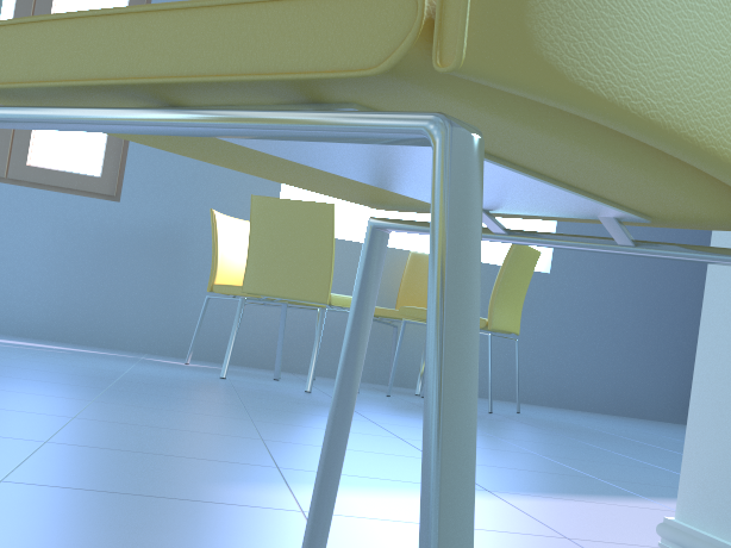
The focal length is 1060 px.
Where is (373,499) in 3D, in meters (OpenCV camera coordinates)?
(0.01, 0.32, 1.49)

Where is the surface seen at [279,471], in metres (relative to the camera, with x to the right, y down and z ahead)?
(-0.14, 0.31, 1.68)

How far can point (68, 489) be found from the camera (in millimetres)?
1268

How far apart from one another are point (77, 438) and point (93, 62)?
49.6 inches

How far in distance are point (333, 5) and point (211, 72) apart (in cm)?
8

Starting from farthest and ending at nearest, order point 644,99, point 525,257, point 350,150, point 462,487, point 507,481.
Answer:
point 525,257 → point 507,481 → point 350,150 → point 644,99 → point 462,487

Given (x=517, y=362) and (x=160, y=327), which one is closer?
(x=517, y=362)

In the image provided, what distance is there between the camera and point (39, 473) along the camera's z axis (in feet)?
4.44

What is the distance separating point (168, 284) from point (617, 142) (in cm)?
491

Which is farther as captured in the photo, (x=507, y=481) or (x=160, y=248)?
(x=160, y=248)

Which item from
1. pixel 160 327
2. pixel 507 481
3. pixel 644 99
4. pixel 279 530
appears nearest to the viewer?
pixel 644 99

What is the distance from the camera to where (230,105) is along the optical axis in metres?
0.56

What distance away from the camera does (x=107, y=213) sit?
528 centimetres

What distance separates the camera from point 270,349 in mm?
5376

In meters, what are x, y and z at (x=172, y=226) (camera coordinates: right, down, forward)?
(-0.95, -0.23, 5.32)

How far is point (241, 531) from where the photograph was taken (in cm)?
114

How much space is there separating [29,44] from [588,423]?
160 inches

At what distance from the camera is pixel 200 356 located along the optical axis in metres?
5.32

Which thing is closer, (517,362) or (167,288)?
(517,362)

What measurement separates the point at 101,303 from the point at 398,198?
4.61m

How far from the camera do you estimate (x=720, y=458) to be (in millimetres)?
1142

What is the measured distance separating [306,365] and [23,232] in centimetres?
150

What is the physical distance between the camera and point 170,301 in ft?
17.4
